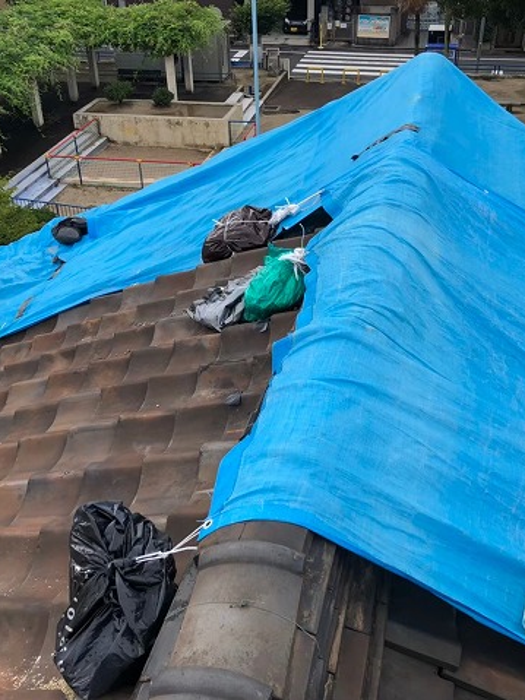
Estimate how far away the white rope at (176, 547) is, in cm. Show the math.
Opposite edges: (136, 563), (212, 522)
Real size: about 33.1 cm
Apparent size = sqrt((212 - 136)^2 + (563 - 522)^2) = 86 px
Focal length: about 670 px
Depth = focal length * real size / apparent size = 670 * 33.1 / 86 = 257.9 cm
